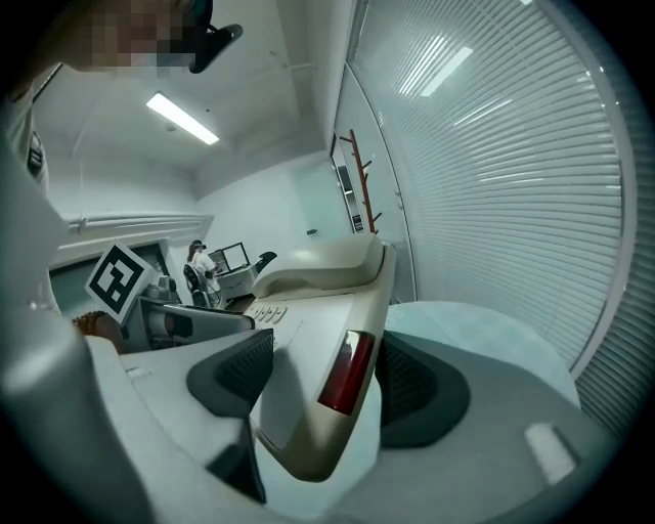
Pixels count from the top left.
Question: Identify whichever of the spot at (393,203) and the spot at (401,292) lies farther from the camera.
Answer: the spot at (401,292)

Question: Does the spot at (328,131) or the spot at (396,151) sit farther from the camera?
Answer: the spot at (328,131)

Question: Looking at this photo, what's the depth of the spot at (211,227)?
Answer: about 3.05 m

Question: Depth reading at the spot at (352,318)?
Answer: about 0.08 m

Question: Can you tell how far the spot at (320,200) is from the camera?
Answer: about 2.98 m

